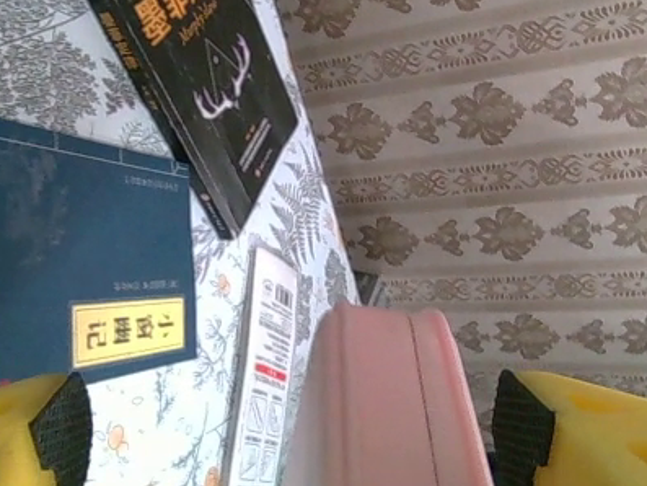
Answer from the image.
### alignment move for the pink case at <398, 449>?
Go 0.7 in right and 0.6 in down.

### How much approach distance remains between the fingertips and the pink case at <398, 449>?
0.2 in in the pointing direction.

